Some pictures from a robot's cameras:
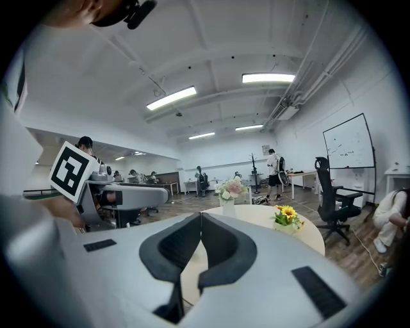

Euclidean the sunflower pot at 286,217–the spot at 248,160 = 477 cm
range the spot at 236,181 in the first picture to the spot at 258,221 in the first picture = 41 cm
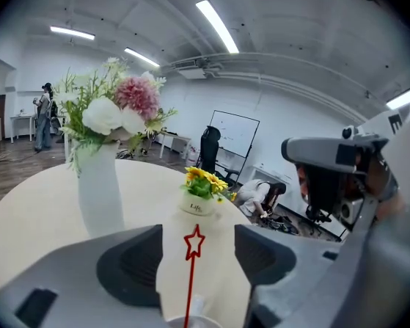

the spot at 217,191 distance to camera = 38 cm
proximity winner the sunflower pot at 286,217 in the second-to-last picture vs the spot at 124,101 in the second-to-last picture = The sunflower pot at 286,217 in the second-to-last picture
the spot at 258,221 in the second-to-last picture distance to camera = 60 cm
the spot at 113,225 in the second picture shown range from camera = 17 cm
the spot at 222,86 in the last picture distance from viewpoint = 305 cm
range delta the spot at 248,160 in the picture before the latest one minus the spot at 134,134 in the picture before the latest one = 190 cm
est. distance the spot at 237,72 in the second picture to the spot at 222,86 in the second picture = 84 cm
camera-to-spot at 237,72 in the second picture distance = 226 cm
